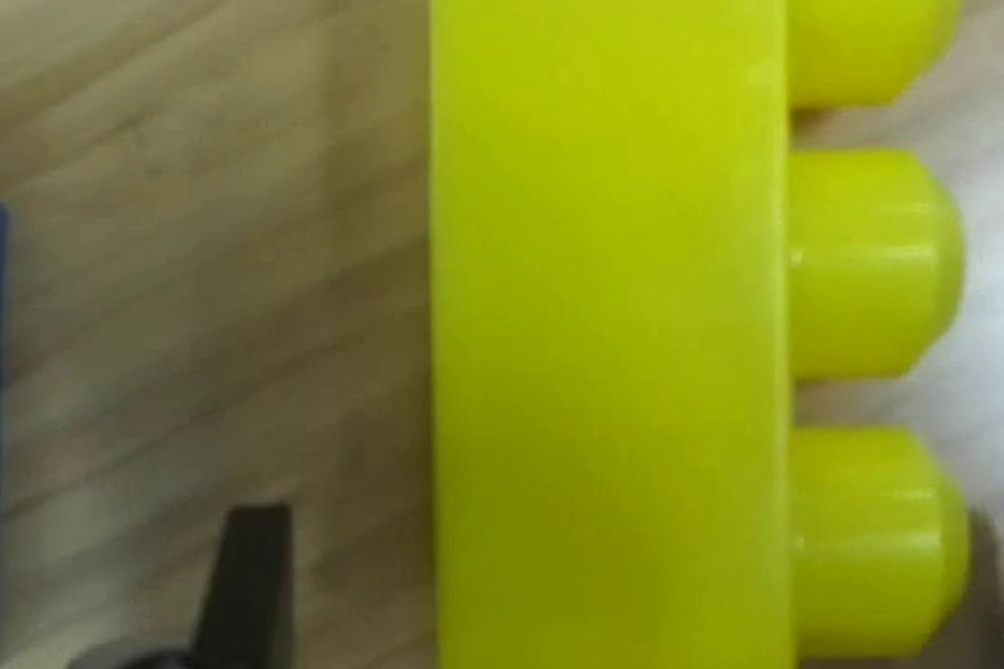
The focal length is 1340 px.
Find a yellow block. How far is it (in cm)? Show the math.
Position in the image: (687, 543)
Opposite edges: (433, 256), (959, 251)
Size in pixels = sqrt((959 - 433)^2 + (256 - 251)^2) = 526 px
Real size: about 5.3 cm
Distance = focal length * real size / size in pixels = 1340 * 5.3 / 526 = 13.5 cm
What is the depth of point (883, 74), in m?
0.140
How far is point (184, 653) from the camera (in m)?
0.119
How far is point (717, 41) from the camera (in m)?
0.130
